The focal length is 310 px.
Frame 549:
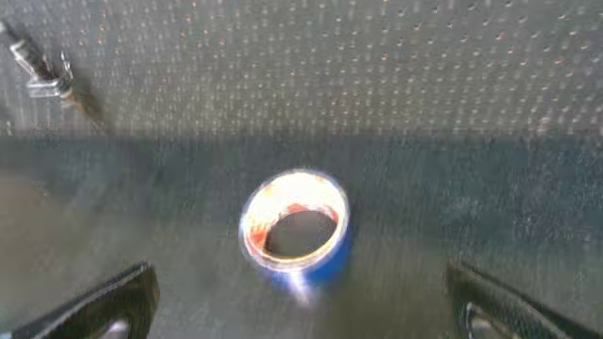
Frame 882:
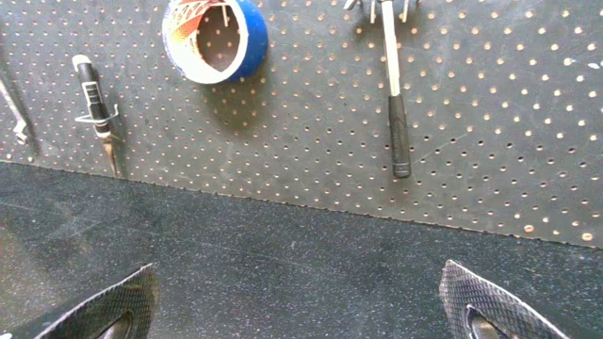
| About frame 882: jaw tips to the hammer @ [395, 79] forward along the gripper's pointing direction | 235 mm |
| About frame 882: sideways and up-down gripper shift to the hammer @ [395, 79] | 88 mm to the right; 11 mm up |
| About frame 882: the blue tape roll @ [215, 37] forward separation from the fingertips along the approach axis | 293 mm |
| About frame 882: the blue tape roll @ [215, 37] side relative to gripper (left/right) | left |
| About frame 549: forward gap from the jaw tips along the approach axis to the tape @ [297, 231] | 163 mm |
